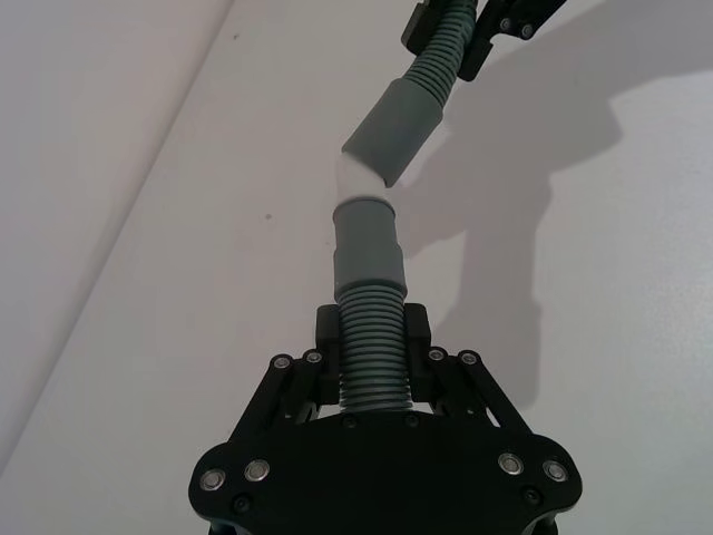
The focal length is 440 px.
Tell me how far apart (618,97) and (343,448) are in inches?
10.35

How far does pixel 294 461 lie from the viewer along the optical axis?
0.309ft

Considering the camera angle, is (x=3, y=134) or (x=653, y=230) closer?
(x=653, y=230)

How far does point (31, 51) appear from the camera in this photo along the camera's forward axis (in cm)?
35.5

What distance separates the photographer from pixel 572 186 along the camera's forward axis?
9.90 inches

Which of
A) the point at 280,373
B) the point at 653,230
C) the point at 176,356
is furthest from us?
the point at 176,356

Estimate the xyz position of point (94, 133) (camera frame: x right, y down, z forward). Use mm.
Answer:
(-247, -119, 407)

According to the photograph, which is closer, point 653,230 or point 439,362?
point 439,362

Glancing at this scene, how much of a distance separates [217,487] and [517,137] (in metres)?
0.26

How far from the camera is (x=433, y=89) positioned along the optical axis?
0.583 feet

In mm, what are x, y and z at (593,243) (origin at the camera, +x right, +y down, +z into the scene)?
(129, -9, 239)

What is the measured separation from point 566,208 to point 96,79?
1.387 ft

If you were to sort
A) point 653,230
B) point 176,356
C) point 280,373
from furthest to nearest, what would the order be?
point 176,356, point 653,230, point 280,373

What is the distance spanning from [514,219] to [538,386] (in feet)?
0.31

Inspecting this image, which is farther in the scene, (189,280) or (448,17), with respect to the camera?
(189,280)

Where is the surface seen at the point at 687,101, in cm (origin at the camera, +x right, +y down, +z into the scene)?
(18.2, -8.8, 24.0)

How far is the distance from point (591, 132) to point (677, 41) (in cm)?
7.2

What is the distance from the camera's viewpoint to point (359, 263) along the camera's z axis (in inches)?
6.24

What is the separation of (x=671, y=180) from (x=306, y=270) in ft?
0.72

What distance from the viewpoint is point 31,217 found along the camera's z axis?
357mm

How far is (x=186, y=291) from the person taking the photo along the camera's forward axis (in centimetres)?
33.5

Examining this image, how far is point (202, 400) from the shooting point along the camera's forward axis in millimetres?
290

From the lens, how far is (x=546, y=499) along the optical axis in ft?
0.29
